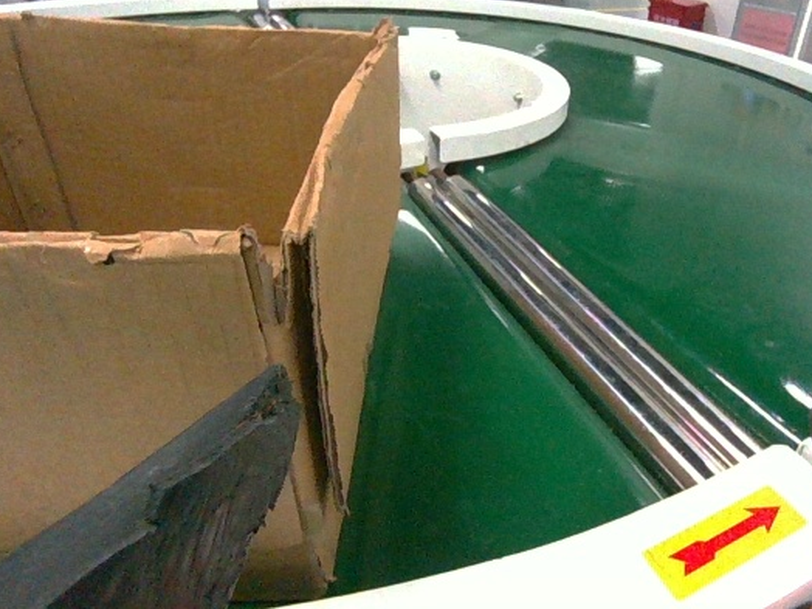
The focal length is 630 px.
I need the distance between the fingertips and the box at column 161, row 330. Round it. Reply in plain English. I'd put it at 14cm.
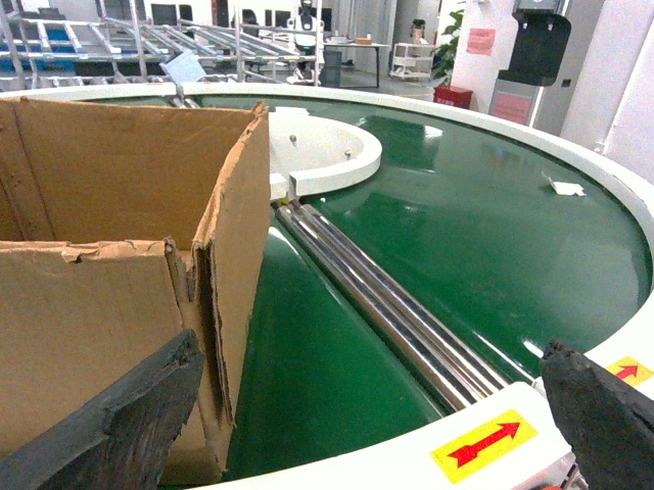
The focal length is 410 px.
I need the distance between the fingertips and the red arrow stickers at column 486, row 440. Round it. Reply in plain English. I'd put it at 23cm.
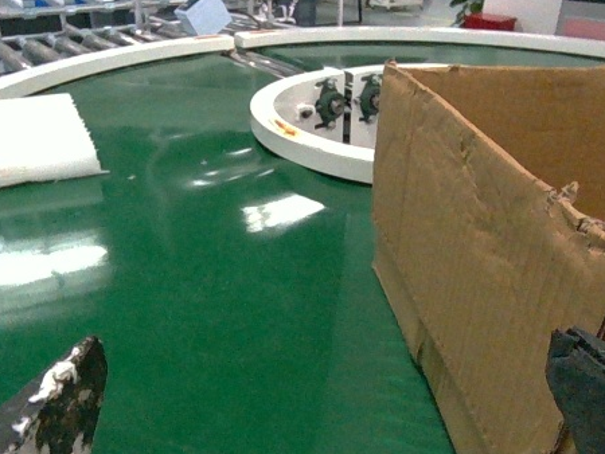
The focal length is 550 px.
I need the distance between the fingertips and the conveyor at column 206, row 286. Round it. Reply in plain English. I'd put it at 42cm.
